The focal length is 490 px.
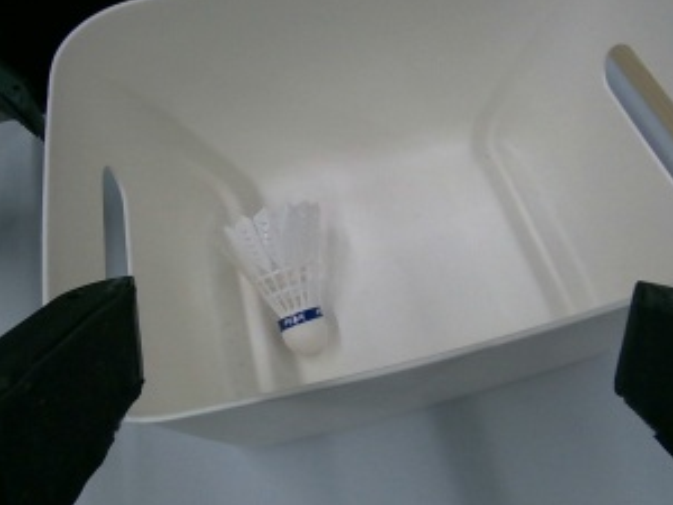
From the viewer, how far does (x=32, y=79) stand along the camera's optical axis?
1.194 feet

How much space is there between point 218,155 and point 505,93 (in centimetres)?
18.6

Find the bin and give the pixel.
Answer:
[393,391]

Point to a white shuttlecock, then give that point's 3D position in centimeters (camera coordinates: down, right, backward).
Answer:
[288, 274], at (1.2, -2.6, -26.4)

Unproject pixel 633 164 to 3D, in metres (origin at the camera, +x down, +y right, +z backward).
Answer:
(-0.044, 0.148, -0.244)

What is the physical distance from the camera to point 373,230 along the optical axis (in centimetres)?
31.6

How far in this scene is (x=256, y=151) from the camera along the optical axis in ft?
1.02

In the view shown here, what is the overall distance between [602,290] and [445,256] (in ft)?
0.29

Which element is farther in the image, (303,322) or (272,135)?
(272,135)

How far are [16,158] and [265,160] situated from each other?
198 millimetres

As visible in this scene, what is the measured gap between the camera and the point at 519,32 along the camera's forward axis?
0.28m

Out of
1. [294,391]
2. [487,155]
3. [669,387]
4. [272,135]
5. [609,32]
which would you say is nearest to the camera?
[669,387]

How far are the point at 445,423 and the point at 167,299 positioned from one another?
16.2 cm

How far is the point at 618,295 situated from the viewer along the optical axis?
0.841ft

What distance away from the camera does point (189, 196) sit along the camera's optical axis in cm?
30.0

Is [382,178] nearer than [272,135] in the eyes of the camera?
No

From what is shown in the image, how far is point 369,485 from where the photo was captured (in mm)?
254

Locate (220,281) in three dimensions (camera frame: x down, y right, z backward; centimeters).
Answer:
(1.8, -7.1, -29.9)

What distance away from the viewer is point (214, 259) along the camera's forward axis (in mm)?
304
